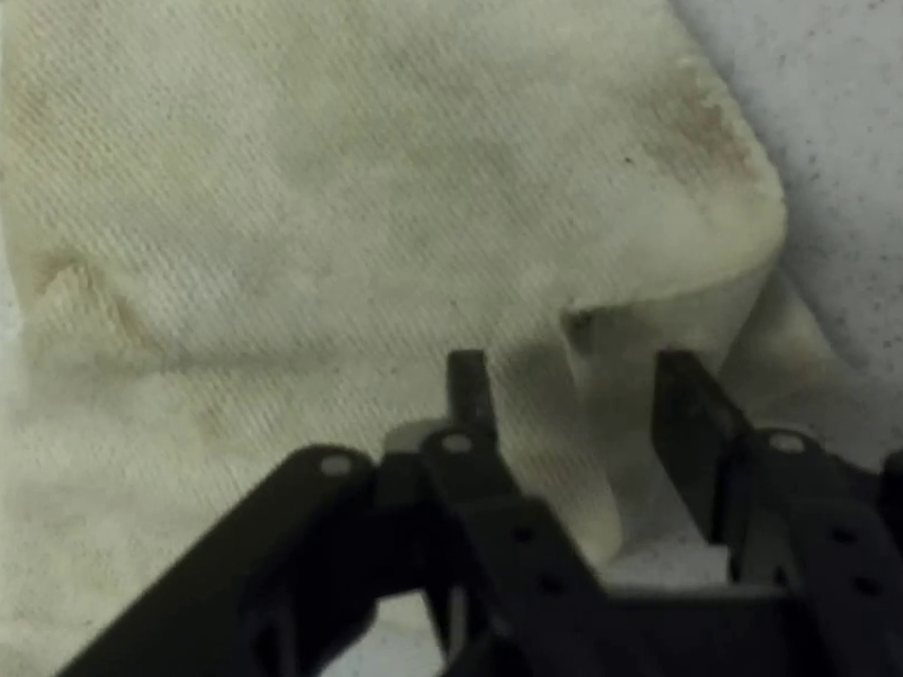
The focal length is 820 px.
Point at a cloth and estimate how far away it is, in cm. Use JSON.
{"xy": [384, 151], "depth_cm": 18.3}
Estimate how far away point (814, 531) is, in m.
0.097
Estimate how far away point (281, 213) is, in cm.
19.0
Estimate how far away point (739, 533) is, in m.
0.130
